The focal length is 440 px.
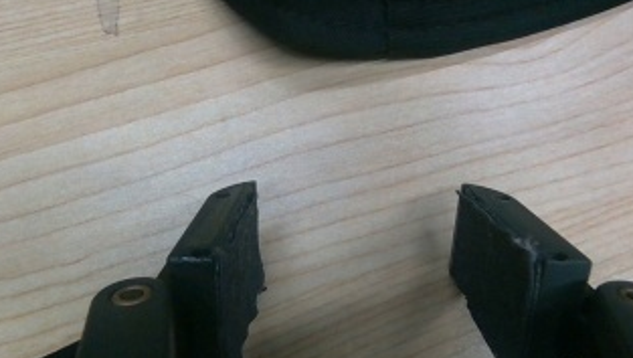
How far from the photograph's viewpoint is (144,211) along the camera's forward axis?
4.65 inches

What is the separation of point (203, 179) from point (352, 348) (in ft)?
0.197

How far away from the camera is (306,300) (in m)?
0.111

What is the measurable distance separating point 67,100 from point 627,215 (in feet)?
0.530

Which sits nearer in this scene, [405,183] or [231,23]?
[405,183]

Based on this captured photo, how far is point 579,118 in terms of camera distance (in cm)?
12.7

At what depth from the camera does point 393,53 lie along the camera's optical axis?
12.5cm

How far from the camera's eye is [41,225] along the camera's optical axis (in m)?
0.118

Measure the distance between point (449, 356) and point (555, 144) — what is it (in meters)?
0.066

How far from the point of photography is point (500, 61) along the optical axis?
132mm

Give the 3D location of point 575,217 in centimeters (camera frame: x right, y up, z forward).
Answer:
(6.9, -1.0, 11.6)

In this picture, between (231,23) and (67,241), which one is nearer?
(67,241)

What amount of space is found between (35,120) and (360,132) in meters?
0.094

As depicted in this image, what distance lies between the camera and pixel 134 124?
127 millimetres

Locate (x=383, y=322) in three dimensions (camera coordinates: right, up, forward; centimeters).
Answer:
(1.7, -3.6, 10.9)

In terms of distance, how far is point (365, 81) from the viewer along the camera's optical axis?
13.0cm

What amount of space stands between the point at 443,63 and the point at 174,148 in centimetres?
8.2

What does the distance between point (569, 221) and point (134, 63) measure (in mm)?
132

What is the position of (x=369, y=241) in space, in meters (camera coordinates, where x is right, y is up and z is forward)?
(0.014, -0.016, 0.114)

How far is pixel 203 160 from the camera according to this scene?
0.123 meters
